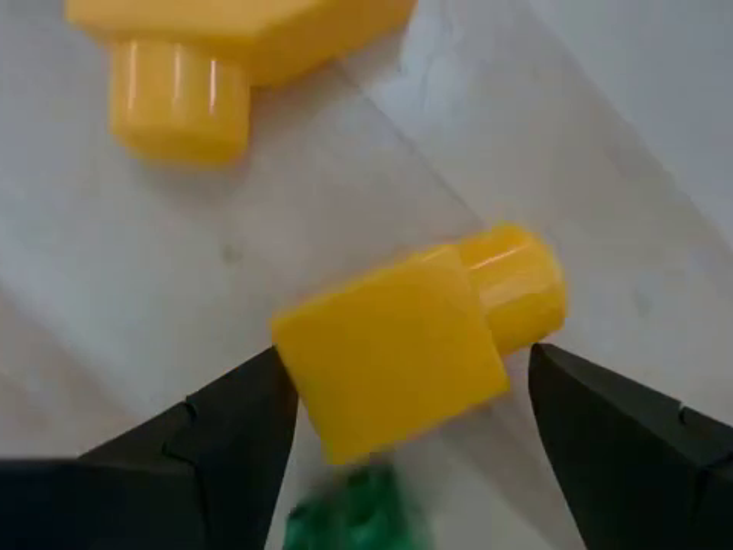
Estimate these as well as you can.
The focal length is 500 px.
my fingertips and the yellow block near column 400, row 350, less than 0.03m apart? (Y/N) Y
